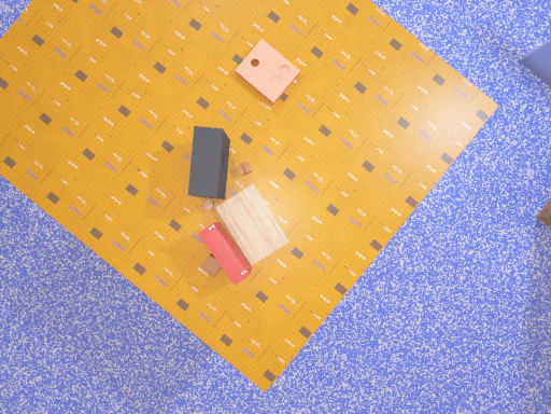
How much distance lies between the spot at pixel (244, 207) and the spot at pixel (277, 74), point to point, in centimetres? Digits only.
41.9
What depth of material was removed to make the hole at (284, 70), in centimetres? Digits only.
0.5
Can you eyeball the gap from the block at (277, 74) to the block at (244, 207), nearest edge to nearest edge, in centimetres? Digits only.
25.5
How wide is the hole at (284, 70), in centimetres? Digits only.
3.3
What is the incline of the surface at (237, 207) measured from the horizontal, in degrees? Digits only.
0
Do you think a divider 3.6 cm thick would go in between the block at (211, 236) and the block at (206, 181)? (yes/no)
yes
